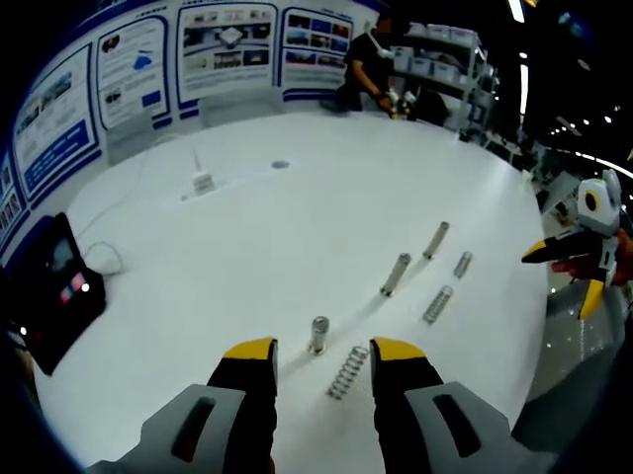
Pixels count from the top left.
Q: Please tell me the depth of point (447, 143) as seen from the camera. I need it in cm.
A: It's 84.7cm away.
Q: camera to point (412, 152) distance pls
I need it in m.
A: Roughly 0.593m from the viewpoint.
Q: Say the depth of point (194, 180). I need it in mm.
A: Roughly 302mm from the viewpoint.
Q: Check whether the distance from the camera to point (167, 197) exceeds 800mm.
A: no
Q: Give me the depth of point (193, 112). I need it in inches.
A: 53.1in.
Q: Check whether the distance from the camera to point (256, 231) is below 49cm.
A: yes
